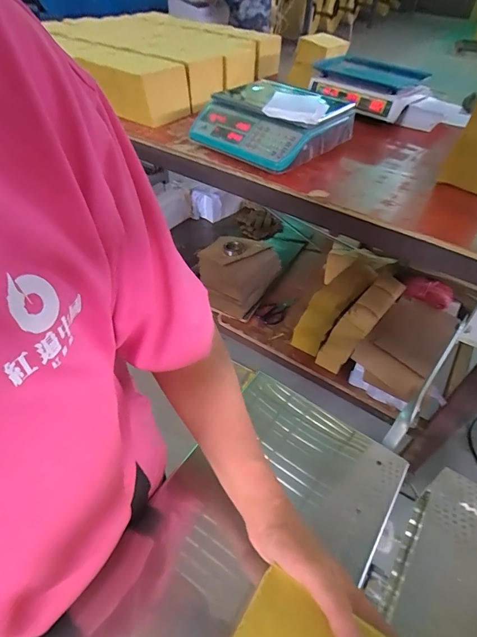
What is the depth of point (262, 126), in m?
0.825
